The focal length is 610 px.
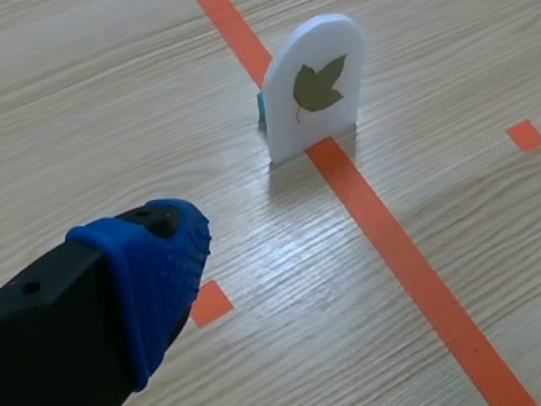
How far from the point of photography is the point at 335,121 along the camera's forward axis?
35.9cm

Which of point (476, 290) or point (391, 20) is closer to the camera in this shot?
point (476, 290)

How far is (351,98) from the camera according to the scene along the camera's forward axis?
34.9 cm

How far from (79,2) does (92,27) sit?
26mm

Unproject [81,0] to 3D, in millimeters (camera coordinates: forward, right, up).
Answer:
(435, -129, 139)

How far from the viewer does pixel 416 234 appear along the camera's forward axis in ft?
1.092

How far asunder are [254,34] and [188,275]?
1.062 ft

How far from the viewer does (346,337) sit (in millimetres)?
306

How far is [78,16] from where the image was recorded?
16.81 inches

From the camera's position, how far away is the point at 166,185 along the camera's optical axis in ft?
1.171

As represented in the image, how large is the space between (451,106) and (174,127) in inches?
6.81

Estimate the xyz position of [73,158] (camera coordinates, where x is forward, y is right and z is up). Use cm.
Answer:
(36.9, -11.3, 2.6)

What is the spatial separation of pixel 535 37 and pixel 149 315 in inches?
15.11

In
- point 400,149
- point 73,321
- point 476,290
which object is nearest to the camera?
point 73,321

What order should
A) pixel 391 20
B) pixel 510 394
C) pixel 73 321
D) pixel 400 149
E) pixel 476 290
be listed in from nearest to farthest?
pixel 73 321 → pixel 510 394 → pixel 476 290 → pixel 400 149 → pixel 391 20

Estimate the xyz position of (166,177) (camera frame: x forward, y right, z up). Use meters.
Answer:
(0.360, -0.059, 0.015)

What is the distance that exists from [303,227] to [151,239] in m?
0.237

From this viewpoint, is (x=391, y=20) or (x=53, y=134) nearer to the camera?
(x=53, y=134)

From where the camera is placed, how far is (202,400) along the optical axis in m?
0.295

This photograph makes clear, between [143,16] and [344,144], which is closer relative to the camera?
[344,144]

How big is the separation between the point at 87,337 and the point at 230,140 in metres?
0.282

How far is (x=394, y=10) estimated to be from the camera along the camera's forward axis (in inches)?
16.56

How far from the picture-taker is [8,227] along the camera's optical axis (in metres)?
0.349
